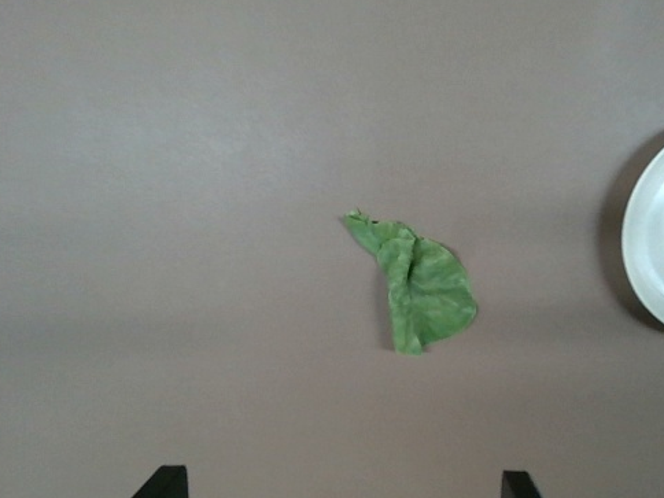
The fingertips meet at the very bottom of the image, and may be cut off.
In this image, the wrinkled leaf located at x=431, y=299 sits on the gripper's right.
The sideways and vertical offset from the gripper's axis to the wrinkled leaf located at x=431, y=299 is 5.8 centimetres right and 3.0 centimetres up.
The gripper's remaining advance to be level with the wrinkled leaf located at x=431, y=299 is 32.6 centimetres.
